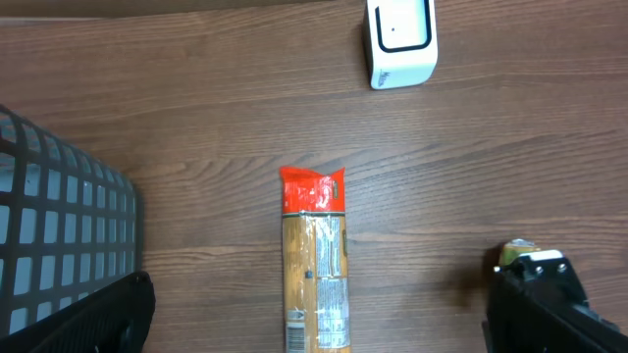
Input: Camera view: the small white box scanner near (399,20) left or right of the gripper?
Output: right
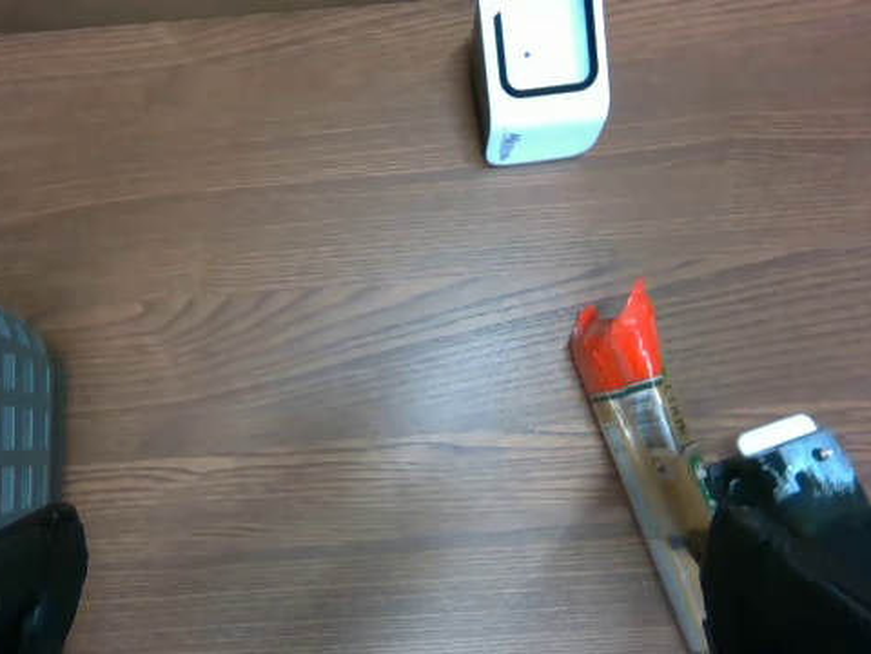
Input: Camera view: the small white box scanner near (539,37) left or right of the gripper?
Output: right
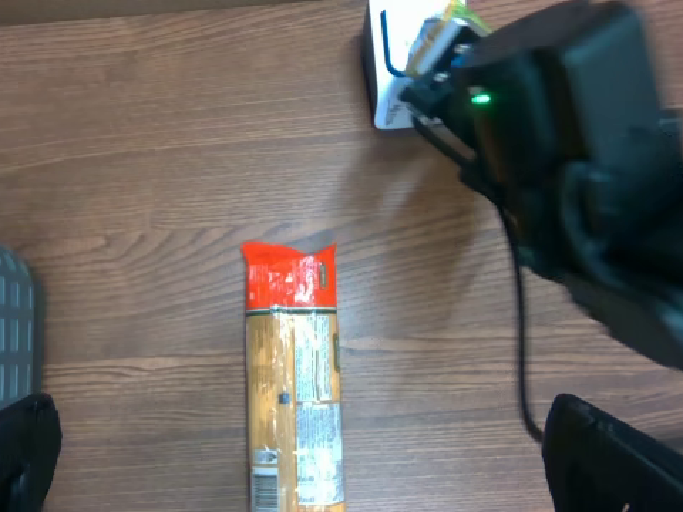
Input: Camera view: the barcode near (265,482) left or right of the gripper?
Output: left
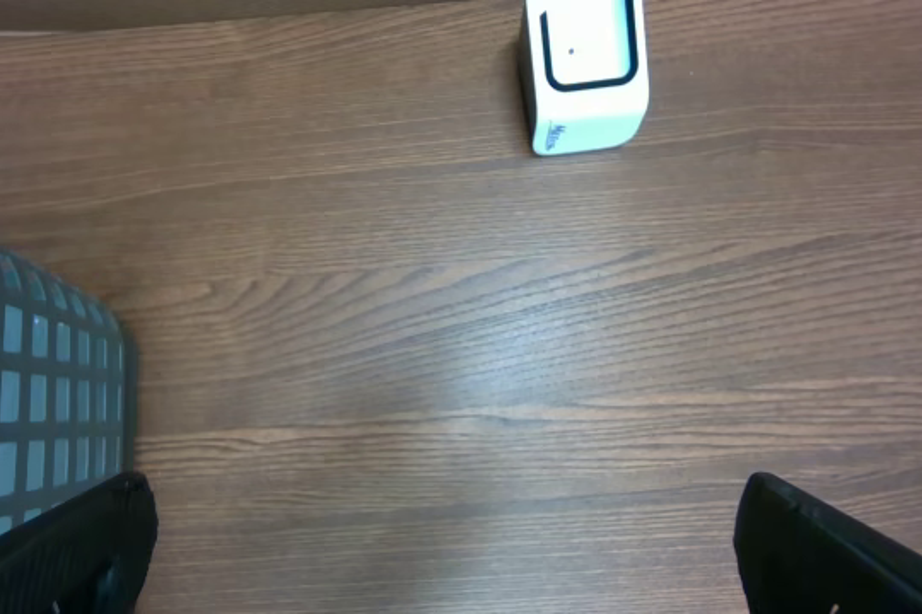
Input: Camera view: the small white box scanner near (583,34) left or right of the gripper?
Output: right
